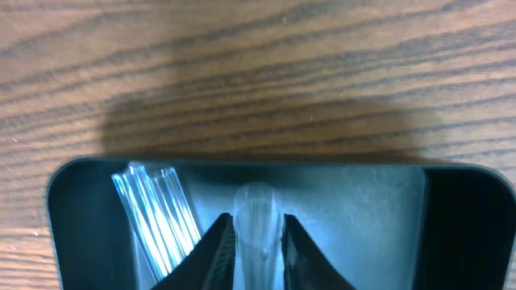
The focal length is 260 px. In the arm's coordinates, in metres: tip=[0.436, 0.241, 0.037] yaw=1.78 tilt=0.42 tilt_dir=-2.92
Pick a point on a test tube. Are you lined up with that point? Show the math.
Test tube: at (258, 205)
Spot straight below the gripper: (266, 184)
Gap right in the image ≈ -0.003 m
Gap up in the image ≈ -0.011 m
Image right, in the arm's axes = (cos(yaw), sin(yaw)) = (cos(1.78), sin(1.78)) = (-0.208, 0.978)
Image up, in the arm's axes = (-sin(yaw), cos(yaw)) = (-0.978, -0.208)
Move = gap right × image right + gap up × image up = -0.003 × (-0.208, 0.978) + (-0.011) × (-0.978, -0.208) = (0.011, -0.001) m
Goal = tip + move = (0.436, 0.241) + (0.011, -0.001) = (0.447, 0.240) m
Length of the move = √(0.011² + (-0.001)²) = 0.011 m
Lined up (within 0.02 m)? 0.011 < 0.02, so yes
